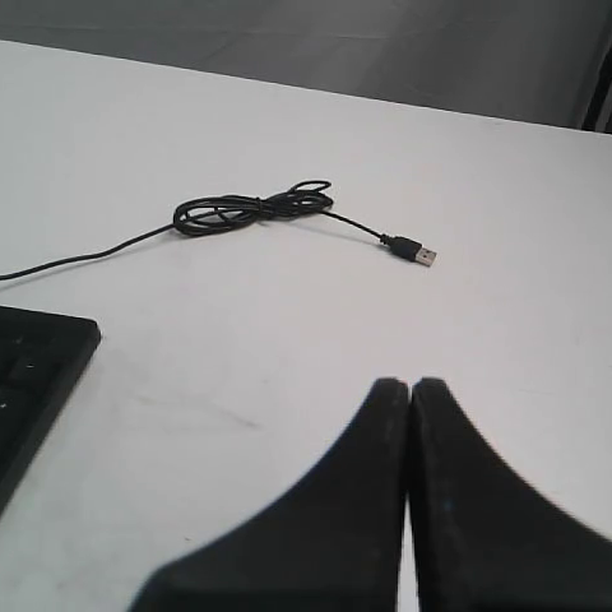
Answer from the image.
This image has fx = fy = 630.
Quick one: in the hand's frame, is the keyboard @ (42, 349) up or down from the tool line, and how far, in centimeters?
5.4 cm down

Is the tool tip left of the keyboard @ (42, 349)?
no

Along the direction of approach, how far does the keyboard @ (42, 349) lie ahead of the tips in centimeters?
approx. 15.5 cm

